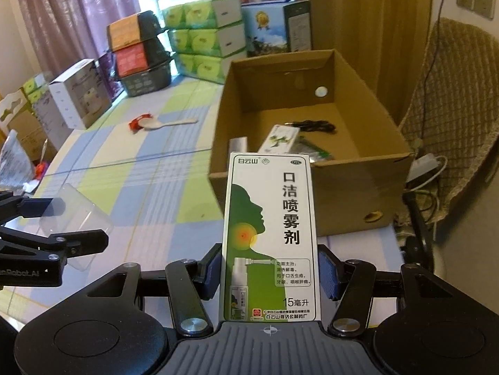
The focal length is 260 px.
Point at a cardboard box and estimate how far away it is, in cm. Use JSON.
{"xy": [80, 94], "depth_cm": 58.7}
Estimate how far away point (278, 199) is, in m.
0.150
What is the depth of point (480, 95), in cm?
48.6
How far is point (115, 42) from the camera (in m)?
0.589
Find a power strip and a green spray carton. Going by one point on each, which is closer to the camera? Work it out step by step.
Power strip: at (426, 163), depth ≈ 68.9 cm
Green spray carton: at (269, 275), depth ≈ 12.6 cm
Depths: 12.6 < 68.9
Answer: green spray carton
